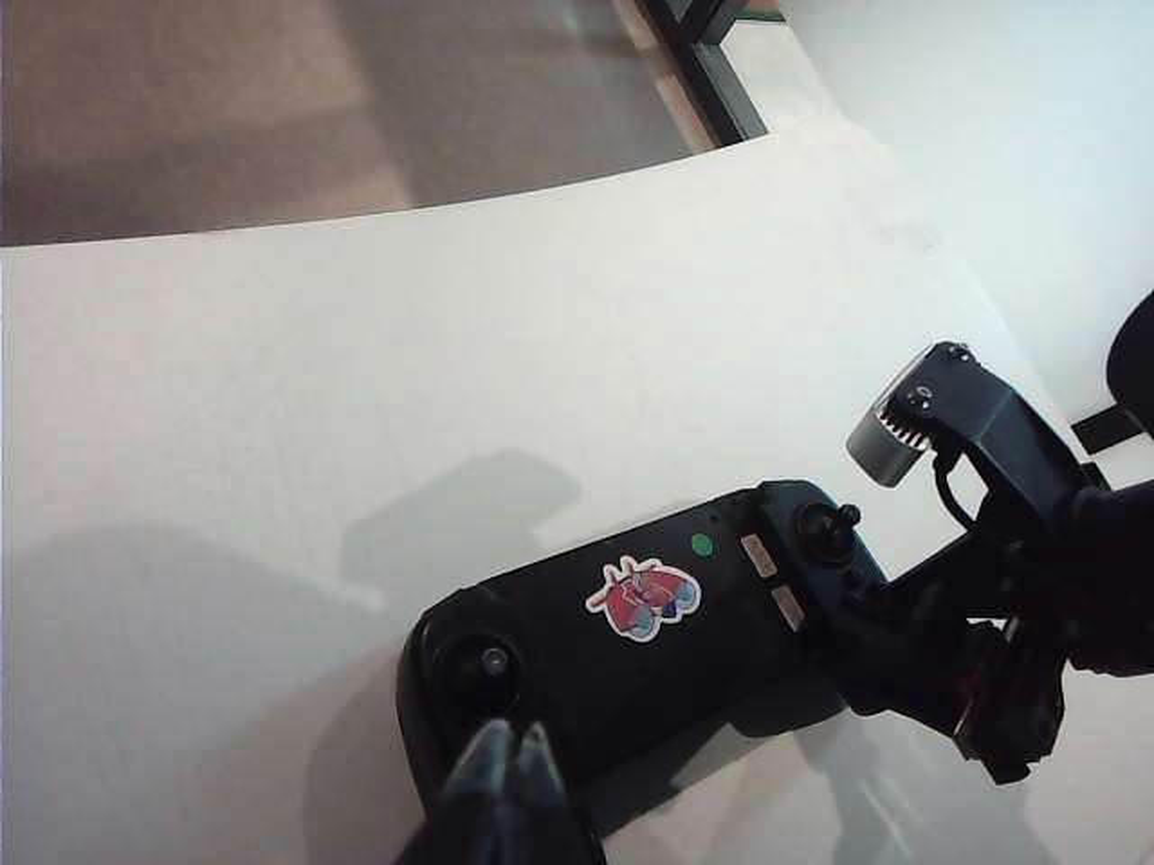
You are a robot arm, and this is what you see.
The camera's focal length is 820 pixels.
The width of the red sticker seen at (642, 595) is 1.4 inches.
